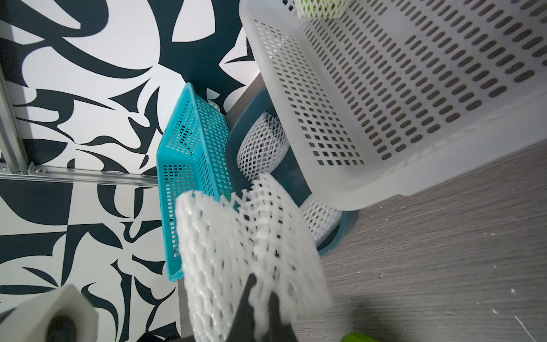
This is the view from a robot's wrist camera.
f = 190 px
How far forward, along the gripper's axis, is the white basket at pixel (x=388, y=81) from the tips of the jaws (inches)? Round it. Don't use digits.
seven inches
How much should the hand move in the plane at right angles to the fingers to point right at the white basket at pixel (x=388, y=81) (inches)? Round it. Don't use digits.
right by six inches and up by three inches
